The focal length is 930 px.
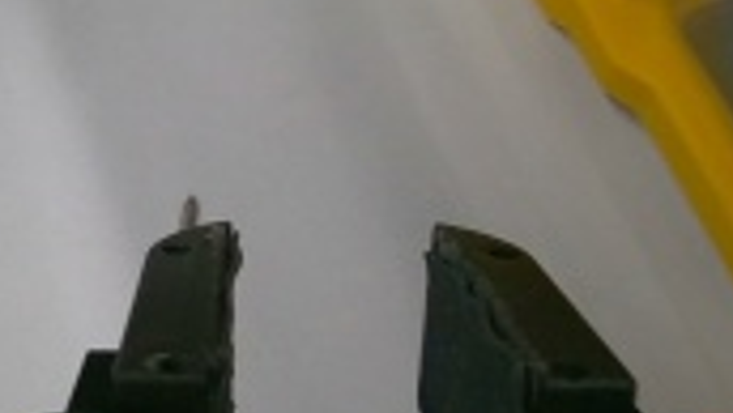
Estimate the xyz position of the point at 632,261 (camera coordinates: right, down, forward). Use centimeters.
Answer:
(6.1, 1.3, 22.5)

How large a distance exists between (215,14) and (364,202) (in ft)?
0.219

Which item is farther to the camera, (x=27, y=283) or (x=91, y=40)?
(x=91, y=40)

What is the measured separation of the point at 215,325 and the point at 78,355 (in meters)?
0.154

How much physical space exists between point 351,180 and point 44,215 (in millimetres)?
79

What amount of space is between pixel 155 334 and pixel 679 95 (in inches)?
6.49

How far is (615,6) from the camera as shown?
0.220 m

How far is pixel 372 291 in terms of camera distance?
8.81 inches

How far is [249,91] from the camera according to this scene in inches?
9.49

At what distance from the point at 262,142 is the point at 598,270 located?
8.7 centimetres

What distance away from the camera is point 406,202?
0.231 metres

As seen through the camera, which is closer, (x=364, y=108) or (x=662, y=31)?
(x=662, y=31)

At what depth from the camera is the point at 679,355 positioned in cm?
21.9

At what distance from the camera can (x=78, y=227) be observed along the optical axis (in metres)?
0.230

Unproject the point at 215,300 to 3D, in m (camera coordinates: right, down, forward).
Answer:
(-0.014, 0.009, 0.084)

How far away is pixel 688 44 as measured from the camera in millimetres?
216

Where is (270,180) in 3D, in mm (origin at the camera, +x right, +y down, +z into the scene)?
(-25, -6, 233)

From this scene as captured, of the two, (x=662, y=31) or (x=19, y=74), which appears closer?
(x=662, y=31)

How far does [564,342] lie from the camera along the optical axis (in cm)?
7.8

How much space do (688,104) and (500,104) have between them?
0.044m

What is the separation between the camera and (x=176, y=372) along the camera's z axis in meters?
0.071
